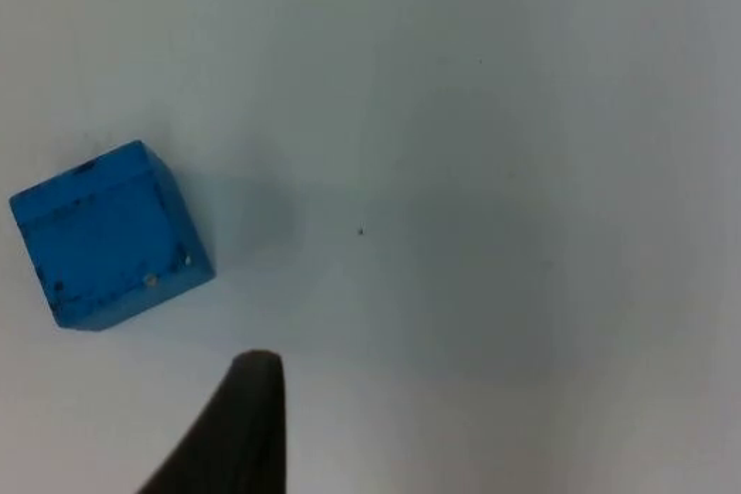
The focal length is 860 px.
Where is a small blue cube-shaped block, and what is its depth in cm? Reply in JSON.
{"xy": [111, 235], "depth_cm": 29.8}
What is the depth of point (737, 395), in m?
0.32
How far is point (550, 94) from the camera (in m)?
0.35
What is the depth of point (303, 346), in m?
0.34
